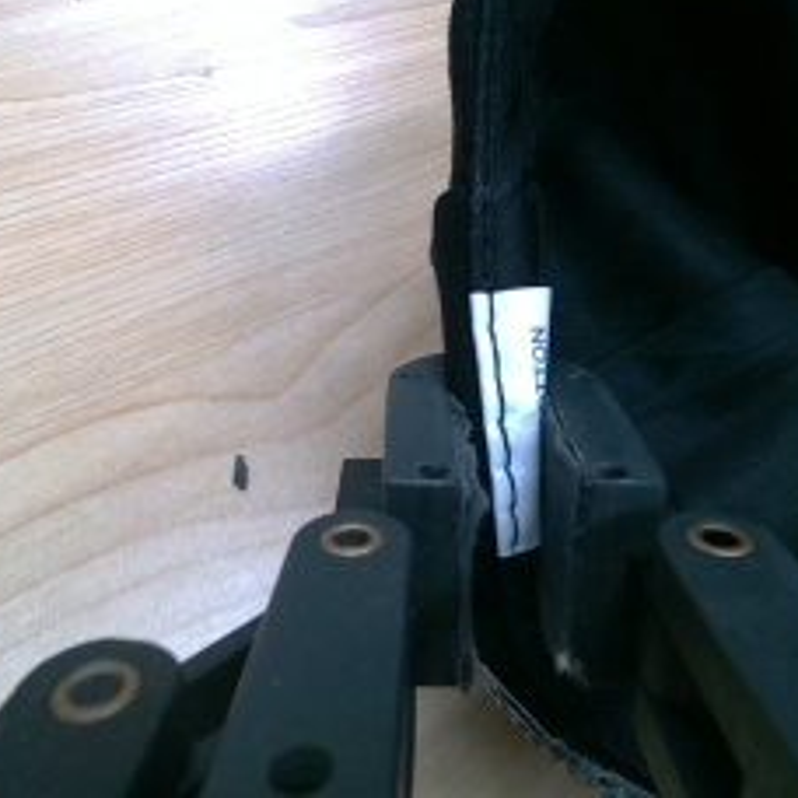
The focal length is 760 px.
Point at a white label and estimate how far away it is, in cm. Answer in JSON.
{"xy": [512, 418], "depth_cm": 8.6}
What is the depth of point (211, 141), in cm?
18.6
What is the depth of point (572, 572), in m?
0.075
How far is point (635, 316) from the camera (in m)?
0.130
